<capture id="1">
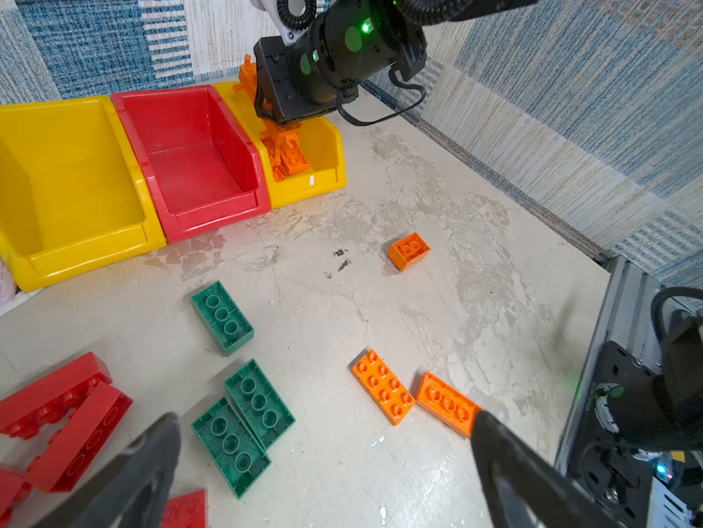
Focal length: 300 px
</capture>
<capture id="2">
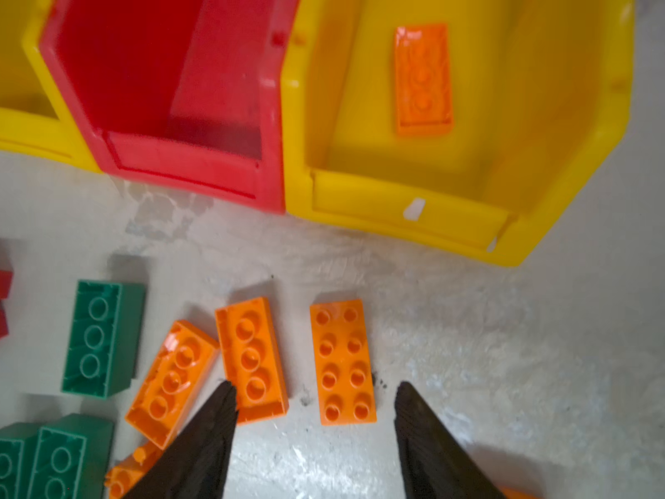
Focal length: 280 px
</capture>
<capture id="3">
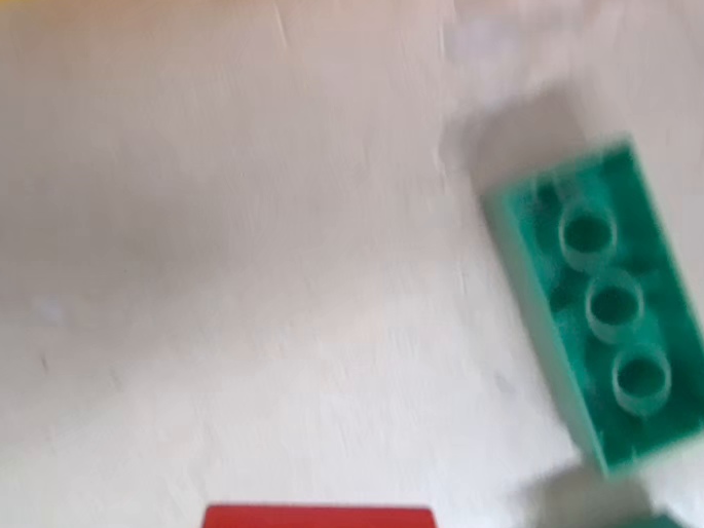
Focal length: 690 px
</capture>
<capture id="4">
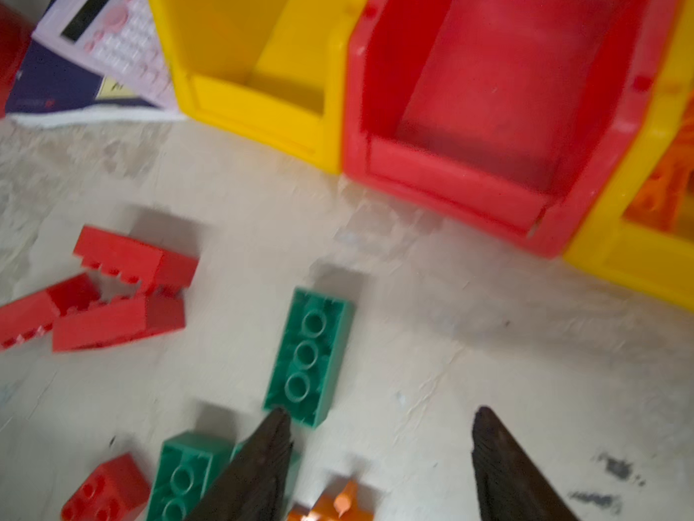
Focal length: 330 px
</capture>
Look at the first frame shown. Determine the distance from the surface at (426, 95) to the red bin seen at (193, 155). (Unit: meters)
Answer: 0.488 metres
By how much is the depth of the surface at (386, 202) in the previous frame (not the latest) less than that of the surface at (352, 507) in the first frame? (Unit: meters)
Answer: 0.077 metres
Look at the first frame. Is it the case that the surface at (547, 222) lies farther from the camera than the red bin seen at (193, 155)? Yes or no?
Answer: Yes
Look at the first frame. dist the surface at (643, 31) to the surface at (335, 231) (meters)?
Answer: 0.475 metres
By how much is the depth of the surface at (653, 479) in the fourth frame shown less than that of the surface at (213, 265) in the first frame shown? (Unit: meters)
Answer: 0.173 metres
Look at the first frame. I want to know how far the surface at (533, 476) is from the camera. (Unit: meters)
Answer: 0.078 metres
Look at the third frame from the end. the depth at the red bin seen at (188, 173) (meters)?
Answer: 0.155 metres
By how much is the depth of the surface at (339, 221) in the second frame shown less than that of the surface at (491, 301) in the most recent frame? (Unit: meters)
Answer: 0.037 metres
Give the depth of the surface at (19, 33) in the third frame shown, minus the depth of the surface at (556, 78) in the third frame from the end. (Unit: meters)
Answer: 0.047 metres
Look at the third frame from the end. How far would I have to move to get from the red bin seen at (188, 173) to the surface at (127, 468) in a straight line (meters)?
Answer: 0.166 metres
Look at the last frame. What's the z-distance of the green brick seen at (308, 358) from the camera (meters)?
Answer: 0.193 metres
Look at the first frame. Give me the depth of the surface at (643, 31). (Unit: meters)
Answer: 0.418 metres
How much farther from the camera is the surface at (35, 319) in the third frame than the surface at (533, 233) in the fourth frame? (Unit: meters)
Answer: 0.024 metres
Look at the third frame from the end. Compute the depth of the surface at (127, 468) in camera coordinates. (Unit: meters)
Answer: 0.159 metres
